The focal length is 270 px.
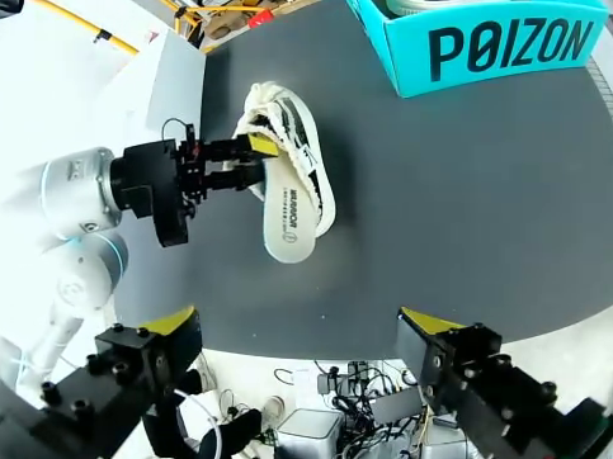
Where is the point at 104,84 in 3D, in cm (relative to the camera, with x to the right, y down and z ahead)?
(-139.8, -99.9, 125.1)

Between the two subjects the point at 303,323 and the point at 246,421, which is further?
the point at 246,421

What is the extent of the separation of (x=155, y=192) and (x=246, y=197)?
208 millimetres

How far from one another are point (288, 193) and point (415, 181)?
0.166 metres

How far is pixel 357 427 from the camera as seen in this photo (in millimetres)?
890

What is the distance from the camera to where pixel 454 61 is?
0.829ft

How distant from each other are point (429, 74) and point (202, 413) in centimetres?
205.2

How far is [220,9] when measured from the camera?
1402mm

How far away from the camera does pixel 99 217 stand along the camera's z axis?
0.717 feet

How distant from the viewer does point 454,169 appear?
0.304 metres

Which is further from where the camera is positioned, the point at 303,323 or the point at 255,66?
the point at 255,66

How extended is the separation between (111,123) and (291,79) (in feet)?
1.986

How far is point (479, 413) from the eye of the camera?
4.6 centimetres

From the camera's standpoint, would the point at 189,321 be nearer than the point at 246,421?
Yes

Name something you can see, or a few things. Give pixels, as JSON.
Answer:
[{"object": "teal shoebox", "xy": [501, 47]}]

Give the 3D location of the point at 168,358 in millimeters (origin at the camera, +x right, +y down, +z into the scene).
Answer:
(-48, 46, 77)

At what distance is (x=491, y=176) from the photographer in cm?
28.2

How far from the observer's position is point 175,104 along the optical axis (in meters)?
0.439
